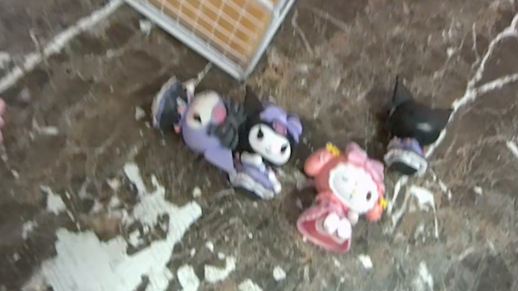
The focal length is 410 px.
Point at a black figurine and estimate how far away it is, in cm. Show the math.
Location: (417, 124)
Edge pixels: (402, 173), (421, 104)
Size in the image = sqrt((421 - 402)^2 + (173 - 104)^2) = 72 px
Real size ≈ 5.1 cm
Depth = focal length * real size / size in the image = 410 * 5.1 / 72 = 29.0 cm
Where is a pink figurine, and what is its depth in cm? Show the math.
Location: (347, 175)
Edge pixels: (317, 194), (386, 203)
Size in the image = sqrt((386 - 317)^2 + (203 - 194)^2) = 70 px
Real size ≈ 4.8 cm
Depth = focal length * real size / size in the image = 410 * 4.8 / 70 = 28.1 cm
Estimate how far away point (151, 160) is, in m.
0.267
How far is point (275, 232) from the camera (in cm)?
27.6
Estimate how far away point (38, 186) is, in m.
0.243
